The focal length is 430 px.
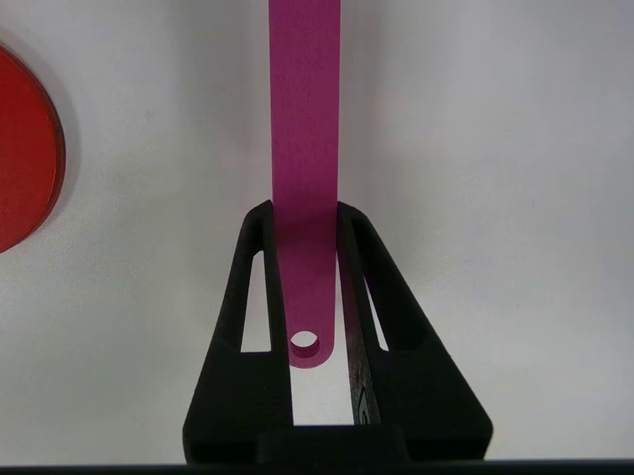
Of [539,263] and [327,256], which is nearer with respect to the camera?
[327,256]

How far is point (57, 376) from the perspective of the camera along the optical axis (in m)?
0.148

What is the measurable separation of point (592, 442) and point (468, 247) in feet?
0.367

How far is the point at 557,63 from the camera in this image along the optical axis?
5.93 inches

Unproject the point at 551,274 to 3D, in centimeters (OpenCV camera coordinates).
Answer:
(8.9, 1.4, 17.1)

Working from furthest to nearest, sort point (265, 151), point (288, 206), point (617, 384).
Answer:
point (617, 384)
point (265, 151)
point (288, 206)

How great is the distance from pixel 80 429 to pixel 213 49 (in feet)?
0.482

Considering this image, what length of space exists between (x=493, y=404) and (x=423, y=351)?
12.3 centimetres

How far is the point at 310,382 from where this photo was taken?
166mm

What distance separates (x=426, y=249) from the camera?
16.0 cm

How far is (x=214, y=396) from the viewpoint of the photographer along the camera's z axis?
0.071 meters

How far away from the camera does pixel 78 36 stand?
0.122 m

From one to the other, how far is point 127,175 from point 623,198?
0.178m

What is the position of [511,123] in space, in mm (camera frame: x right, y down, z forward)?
(66, -40, 153)

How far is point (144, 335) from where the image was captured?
150 mm

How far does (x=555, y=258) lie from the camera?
170 millimetres

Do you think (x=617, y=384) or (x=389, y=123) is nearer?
(x=389, y=123)

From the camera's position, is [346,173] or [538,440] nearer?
[346,173]

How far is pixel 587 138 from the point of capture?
159 millimetres

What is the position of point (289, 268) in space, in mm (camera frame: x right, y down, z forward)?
(-8, 9, 122)

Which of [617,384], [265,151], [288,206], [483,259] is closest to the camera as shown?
[288,206]

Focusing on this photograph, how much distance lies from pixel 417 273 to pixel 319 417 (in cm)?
6.9

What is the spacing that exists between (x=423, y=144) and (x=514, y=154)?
0.033 m
